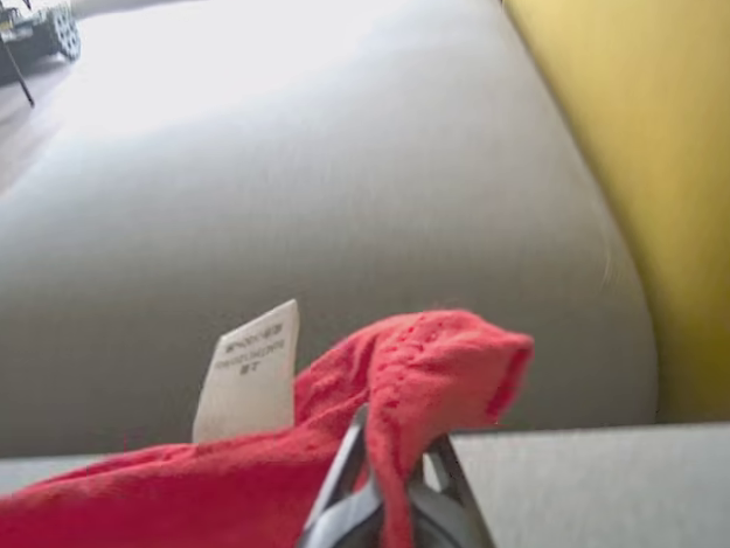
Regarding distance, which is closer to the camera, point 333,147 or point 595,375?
point 595,375

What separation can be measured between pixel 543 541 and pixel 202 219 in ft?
1.173

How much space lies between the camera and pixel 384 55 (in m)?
0.746

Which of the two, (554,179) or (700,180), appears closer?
(700,180)

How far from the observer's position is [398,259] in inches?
15.78

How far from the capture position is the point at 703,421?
1.118 ft

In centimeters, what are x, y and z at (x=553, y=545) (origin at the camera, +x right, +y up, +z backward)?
(7.2, -10.4, -21.3)

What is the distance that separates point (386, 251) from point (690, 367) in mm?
207

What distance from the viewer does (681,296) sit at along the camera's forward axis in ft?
1.111

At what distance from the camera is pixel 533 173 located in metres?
0.481

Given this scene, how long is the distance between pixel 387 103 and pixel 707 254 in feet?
1.260

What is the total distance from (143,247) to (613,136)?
36.4cm

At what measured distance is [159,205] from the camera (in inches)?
19.91

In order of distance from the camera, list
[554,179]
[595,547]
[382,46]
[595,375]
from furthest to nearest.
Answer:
[382,46], [554,179], [595,375], [595,547]

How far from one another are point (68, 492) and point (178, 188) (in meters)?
0.342

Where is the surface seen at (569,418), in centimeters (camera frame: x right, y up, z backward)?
(13.0, -9.2, -35.7)

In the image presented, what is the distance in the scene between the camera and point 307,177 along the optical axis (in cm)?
50.8

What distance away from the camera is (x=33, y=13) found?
7.738ft

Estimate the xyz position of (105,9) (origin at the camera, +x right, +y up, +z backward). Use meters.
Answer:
(-1.300, 1.328, -3.078)

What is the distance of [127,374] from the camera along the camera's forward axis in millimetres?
388

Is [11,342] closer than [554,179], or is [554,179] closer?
[11,342]

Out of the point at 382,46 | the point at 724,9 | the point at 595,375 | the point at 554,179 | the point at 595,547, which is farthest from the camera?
the point at 382,46

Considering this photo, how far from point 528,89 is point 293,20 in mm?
480
